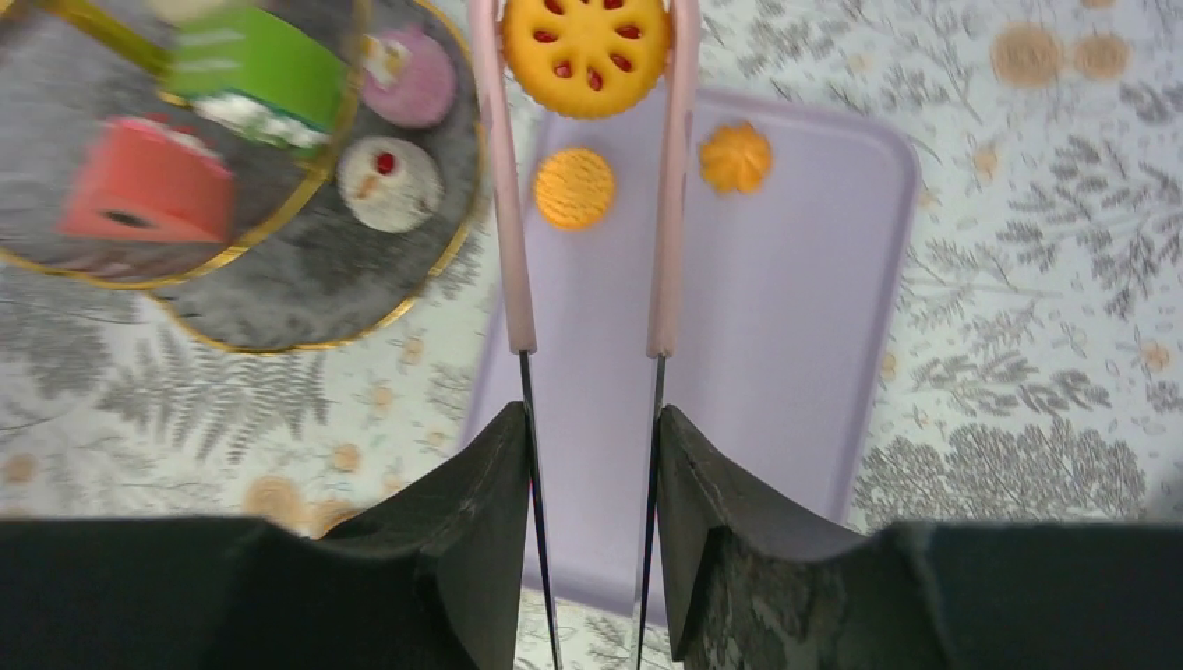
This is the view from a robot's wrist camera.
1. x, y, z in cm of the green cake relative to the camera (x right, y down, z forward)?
[-12.7, -9.9, 22.3]
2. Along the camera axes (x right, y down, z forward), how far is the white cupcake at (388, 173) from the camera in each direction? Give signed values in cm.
[-12.1, -9.7, 34.9]
